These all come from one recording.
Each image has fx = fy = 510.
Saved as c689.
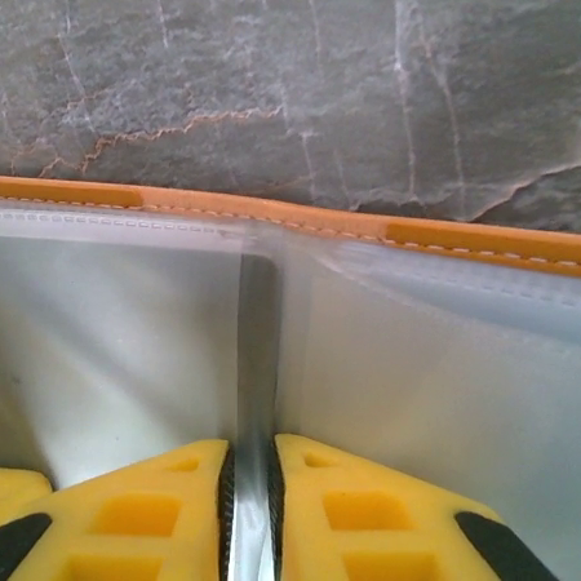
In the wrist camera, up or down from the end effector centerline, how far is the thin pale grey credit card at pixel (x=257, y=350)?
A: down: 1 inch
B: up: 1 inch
B
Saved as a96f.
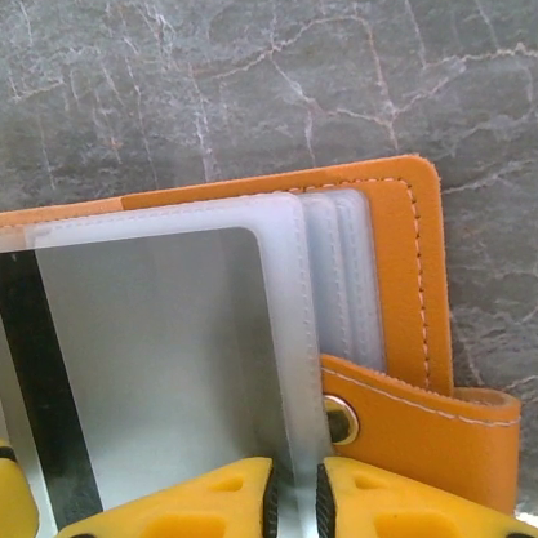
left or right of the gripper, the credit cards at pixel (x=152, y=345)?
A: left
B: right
A
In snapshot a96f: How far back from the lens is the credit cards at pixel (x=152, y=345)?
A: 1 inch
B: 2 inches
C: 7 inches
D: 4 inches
D
